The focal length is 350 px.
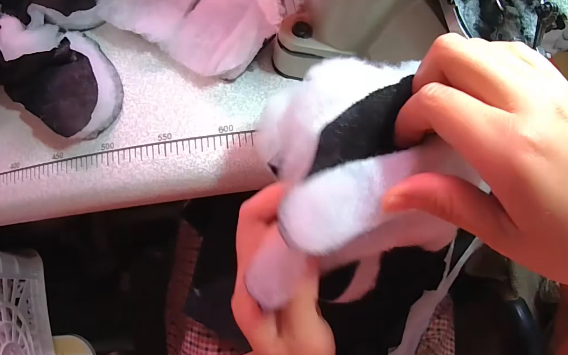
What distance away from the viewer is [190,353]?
39.3 cm

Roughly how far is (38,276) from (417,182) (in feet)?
1.81

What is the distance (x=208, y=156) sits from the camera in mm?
269

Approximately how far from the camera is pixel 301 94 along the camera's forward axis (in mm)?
134

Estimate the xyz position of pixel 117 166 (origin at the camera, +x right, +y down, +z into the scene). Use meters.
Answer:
(-0.136, -0.011, 0.257)

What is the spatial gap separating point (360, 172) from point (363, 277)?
6.8cm

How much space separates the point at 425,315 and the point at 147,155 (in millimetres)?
305

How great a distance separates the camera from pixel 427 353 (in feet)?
1.21

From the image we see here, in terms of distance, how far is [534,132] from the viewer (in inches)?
3.58

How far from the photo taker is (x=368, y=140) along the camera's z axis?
159mm

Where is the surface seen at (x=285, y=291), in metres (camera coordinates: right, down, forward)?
(0.000, 0.053, 0.154)

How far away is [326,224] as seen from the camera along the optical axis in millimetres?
131

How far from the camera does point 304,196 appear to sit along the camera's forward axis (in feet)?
0.43

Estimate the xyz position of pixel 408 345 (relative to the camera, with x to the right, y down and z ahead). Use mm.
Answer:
(124, 168, 301)

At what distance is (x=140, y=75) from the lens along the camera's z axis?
27.3 centimetres
